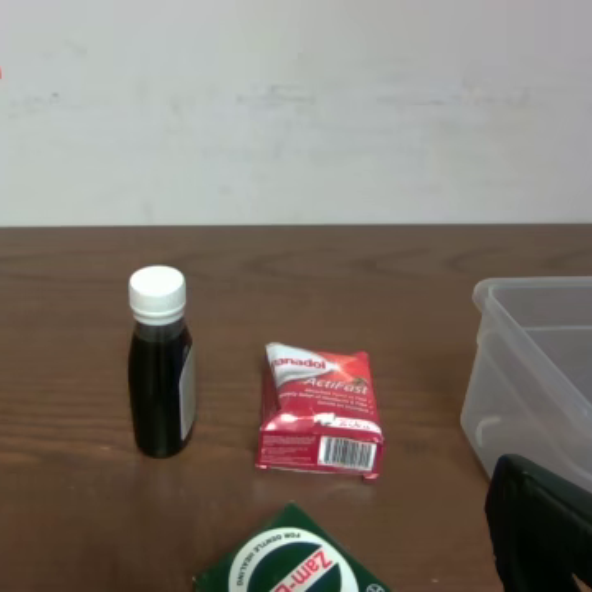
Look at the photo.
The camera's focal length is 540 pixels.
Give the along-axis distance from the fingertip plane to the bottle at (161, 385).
17.1 cm
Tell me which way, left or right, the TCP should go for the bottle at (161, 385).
left
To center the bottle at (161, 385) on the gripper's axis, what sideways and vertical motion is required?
left by 3.3 cm, down by 10.0 cm
